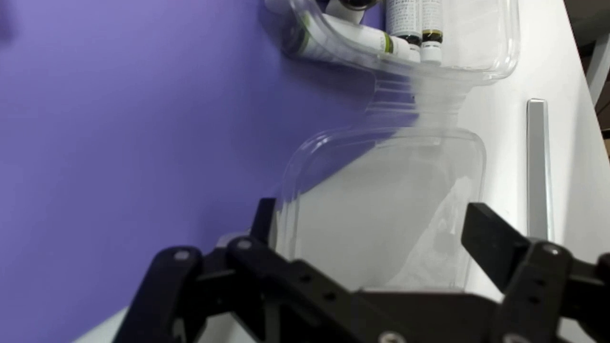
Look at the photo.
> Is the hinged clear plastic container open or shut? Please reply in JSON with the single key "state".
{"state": "open"}
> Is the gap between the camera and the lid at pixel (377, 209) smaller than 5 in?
no
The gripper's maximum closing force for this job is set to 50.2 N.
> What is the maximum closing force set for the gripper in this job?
The maximum closing force is set to 50.2 N.
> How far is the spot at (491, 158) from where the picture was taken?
12.8 in
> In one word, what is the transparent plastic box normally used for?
Storage
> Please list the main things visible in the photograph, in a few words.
Clear plastic container, small white tubes, purple surface, metallic strip, black gripper
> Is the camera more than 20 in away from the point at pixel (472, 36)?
no
